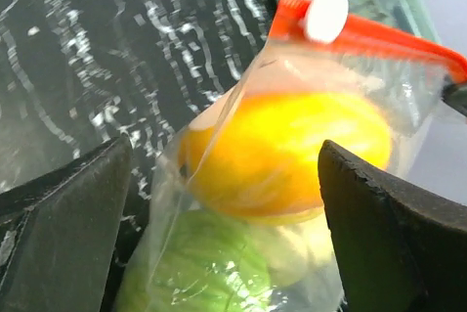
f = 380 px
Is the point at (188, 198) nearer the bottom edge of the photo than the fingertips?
yes
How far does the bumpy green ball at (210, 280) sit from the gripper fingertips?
0.081 meters
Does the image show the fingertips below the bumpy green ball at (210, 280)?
no
